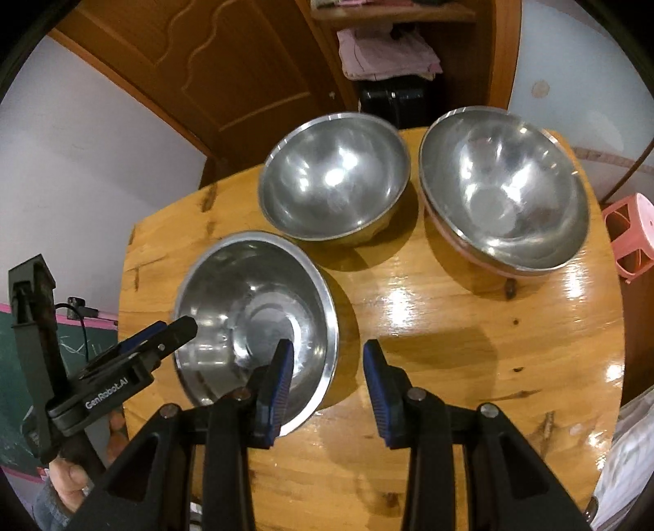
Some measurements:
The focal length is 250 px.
Can you tell how far the point at column 236, row 417 is from the camera?
[A] 2.5 inches
[B] 4.1 inches
[C] 6.8 inches
A

Can you tell if the point at column 337, row 261 is more than 3 inches away from the camera?
[A] No
[B] Yes
B

What is the distance between the camera and the smaller steel bowl at column 334, row 179?
[A] 10.1 inches
[B] 7.1 inches
[C] 14.2 inches
[D] 5.1 inches
B

nearer the camera? the point at column 270, row 236 or the large steel bowl at column 253, row 310
[A] the point at column 270, row 236
[B] the large steel bowl at column 253, row 310
A

